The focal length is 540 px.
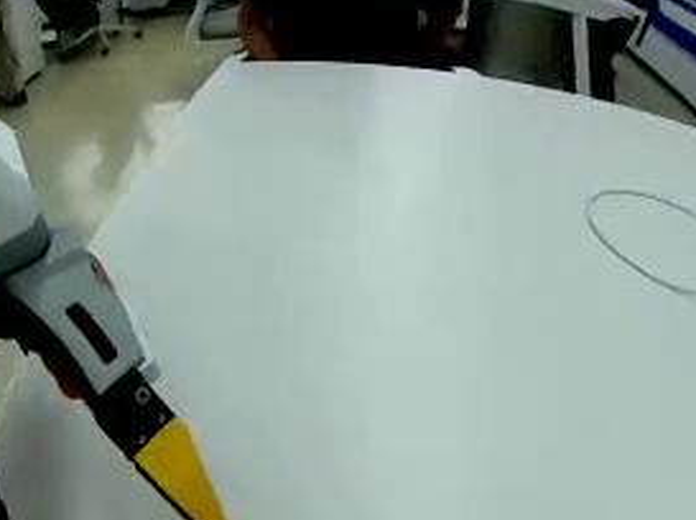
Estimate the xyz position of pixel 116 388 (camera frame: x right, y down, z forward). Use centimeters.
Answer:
(-7.7, 3.8, 16.1)

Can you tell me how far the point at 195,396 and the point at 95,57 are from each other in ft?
12.429

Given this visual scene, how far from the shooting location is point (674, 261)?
39.9 centimetres

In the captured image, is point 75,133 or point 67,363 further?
point 75,133

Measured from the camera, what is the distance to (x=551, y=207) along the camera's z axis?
0.439m

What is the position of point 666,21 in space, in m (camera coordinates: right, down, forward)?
(2.265, -2.001, 3.334)

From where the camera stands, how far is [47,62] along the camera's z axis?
339.4 centimetres

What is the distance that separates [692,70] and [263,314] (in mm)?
3821

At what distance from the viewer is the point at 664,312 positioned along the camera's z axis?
1.133 feet

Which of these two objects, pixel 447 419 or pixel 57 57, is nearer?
pixel 447 419

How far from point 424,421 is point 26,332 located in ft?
0.640

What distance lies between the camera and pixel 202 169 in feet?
1.514

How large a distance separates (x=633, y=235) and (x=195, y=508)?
0.411 meters

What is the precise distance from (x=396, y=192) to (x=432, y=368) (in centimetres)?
18.4

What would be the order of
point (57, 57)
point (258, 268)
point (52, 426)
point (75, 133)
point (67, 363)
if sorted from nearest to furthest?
point (67, 363) → point (52, 426) → point (258, 268) → point (75, 133) → point (57, 57)

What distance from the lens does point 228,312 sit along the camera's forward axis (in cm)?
32.5

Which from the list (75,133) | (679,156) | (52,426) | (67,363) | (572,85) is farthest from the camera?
(75,133)

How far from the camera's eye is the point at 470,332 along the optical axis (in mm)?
319

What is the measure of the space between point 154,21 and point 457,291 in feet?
14.772

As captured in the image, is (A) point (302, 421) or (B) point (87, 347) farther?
(A) point (302, 421)

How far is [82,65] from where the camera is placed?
10.478ft

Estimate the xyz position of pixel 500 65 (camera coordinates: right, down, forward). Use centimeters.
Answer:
(72.6, -102.9, 255.9)

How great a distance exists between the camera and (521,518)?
0.223 m
